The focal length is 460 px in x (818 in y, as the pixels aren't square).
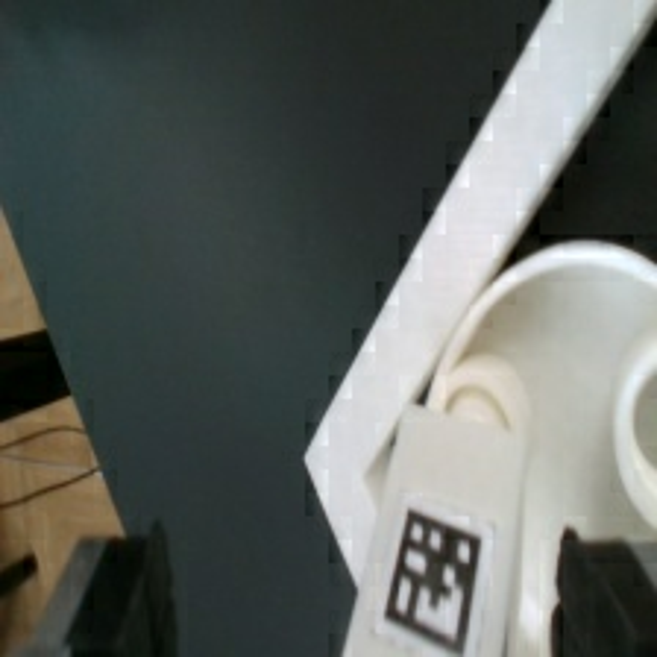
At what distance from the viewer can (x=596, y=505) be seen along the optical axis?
158mm

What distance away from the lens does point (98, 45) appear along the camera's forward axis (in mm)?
281

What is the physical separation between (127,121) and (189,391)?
0.097 metres

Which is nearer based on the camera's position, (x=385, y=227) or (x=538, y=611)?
(x=538, y=611)

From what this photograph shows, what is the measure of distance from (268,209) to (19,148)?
22.2 centimetres

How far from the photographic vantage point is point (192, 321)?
26.0 centimetres

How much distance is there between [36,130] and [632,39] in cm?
34.6

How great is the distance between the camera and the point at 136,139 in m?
0.271

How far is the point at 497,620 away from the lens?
0.109m

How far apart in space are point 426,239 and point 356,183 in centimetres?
5.3

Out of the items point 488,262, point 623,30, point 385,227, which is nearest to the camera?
point 623,30

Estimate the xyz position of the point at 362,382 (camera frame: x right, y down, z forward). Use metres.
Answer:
(0.011, 0.013, 0.176)

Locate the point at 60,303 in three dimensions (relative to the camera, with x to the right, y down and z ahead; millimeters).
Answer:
(-188, -8, 321)

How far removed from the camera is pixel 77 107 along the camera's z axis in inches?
11.62

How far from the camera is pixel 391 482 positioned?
5.30 inches

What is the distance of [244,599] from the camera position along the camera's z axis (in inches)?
10.08

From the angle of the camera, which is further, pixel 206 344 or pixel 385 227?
pixel 206 344

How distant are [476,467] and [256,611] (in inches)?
6.39

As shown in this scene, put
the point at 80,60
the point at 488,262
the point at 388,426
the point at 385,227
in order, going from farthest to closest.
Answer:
the point at 80,60
the point at 385,227
the point at 388,426
the point at 488,262

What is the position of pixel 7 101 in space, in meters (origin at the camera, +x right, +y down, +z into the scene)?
(-0.236, -0.090, 0.335)

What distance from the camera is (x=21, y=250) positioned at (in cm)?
34.0

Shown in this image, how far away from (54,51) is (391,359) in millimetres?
267

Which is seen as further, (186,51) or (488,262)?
(186,51)
